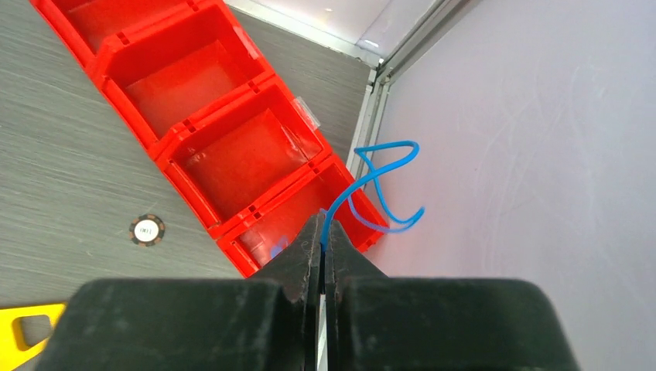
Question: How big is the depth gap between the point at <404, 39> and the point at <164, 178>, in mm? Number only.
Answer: 74

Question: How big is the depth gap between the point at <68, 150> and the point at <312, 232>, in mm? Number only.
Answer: 288

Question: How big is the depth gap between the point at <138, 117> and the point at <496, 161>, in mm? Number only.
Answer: 118

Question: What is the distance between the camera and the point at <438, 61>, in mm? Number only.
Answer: 438

